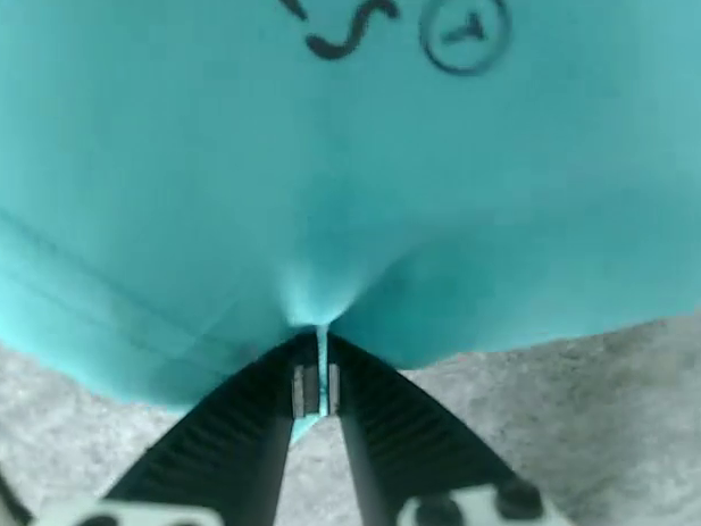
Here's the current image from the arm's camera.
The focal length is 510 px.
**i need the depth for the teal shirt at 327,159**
It's 10.8 cm away.

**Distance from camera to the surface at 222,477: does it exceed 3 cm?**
yes

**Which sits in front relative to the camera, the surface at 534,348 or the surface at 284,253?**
The surface at 284,253 is closer.

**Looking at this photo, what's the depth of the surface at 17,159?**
The surface at 17,159 sits about 9.9 cm away.

